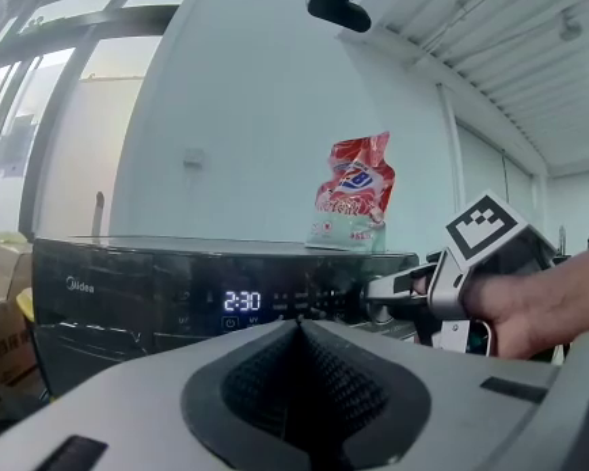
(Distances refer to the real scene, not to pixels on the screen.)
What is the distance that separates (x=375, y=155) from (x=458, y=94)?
2379mm

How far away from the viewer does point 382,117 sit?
125.0cm

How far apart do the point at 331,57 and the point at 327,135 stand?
662mm

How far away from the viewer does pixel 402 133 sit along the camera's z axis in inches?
51.51

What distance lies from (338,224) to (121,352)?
0.385m

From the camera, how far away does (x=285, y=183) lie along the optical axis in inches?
41.13

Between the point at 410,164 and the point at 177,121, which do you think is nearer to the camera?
the point at 177,121

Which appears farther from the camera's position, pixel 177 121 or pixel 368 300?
pixel 177 121

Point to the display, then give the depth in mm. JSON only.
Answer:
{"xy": [240, 302], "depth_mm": 223}

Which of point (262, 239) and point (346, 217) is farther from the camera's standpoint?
point (262, 239)

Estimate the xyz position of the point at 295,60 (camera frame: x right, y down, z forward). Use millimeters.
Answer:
(4, -1123, 1053)

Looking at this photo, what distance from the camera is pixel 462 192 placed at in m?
1.493

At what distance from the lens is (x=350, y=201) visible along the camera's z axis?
0.379 meters

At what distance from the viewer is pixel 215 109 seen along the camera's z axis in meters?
0.929

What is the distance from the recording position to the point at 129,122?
31.30 inches

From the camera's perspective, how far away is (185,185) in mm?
904

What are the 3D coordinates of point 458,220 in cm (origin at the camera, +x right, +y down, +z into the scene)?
(16.1, -1.3, 16.9)

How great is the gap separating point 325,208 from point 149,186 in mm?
898
